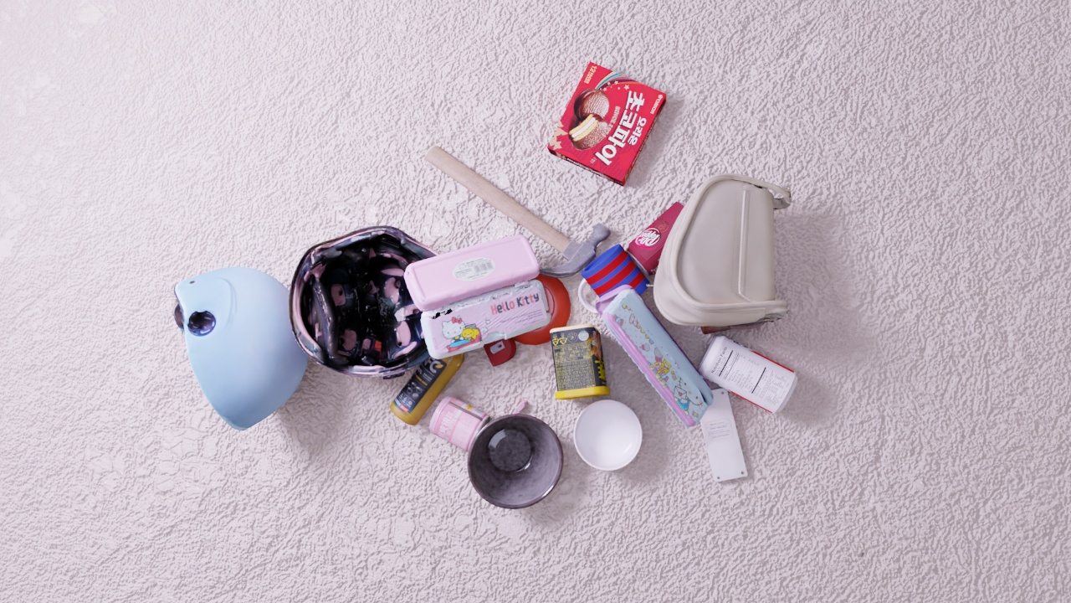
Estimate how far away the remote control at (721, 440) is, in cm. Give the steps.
Opposite edges: (713, 390), (735, 479)
True size parallel to the image plane: about 13.9 cm
Apparent size = sqrt((735 - 713)^2 + (479 - 390)^2) = 92 px
Focal length: about 770 px
Distance = focal length * true size / apparent size = 770 * 13.9 / 92 = 116.3 cm
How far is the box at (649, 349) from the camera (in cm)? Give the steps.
Opposite edges: (613, 297), (703, 414)
True size parallel to the image plane: about 21.3 cm
Apparent size = sqrt((703 - 613)^2 + (414 - 297)^2) = 148 px
Distance = focal length * true size / apparent size = 770 * 21.3 / 148 = 110.8 cm
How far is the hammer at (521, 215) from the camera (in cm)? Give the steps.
Opposite edges: (426, 155), (604, 240)
True size parallel to the image plane: about 31.8 cm
Apparent size = sqrt((604 - 426)^2 + (240 - 155)^2) = 197 px
Distance = focal length * true size / apparent size = 770 * 31.8 / 197 = 124.3 cm
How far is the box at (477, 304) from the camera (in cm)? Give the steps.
Opposite edges: (415, 305), (540, 266)
True size parallel to the image plane: about 19.5 cm
Apparent size = sqrt((540 - 415)^2 + (305 - 266)^2) = 131 px
Distance = focal length * true size / apparent size = 770 * 19.5 / 131 = 114.6 cm
